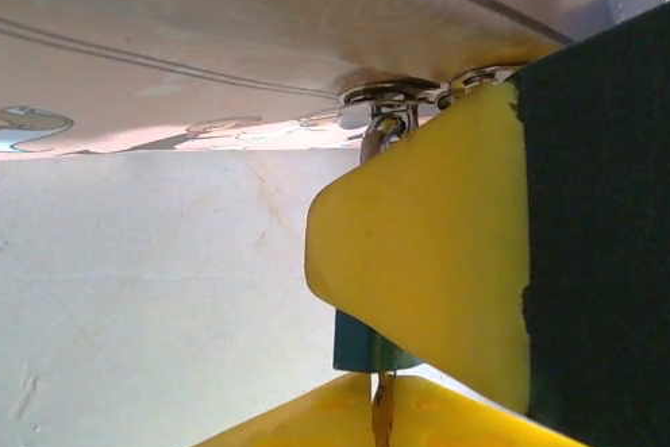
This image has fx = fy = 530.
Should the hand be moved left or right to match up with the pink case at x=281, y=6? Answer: left
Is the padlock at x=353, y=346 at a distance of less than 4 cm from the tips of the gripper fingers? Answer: yes
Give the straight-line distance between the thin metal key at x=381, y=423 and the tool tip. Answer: approx. 0.017 m
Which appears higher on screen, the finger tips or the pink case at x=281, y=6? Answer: the pink case at x=281, y=6
